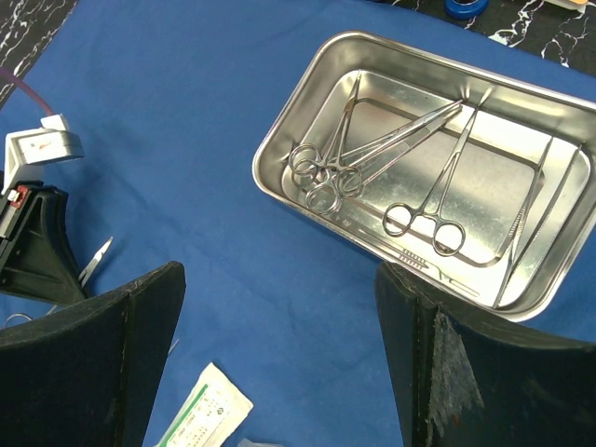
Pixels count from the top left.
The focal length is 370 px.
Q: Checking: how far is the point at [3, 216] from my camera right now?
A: ~0.322 m
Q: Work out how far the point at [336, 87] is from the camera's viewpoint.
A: ~0.349 m
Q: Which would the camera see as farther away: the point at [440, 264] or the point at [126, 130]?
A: The point at [126, 130]
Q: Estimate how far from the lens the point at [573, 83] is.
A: ~0.283 m
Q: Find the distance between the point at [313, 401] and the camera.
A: ~0.293 m
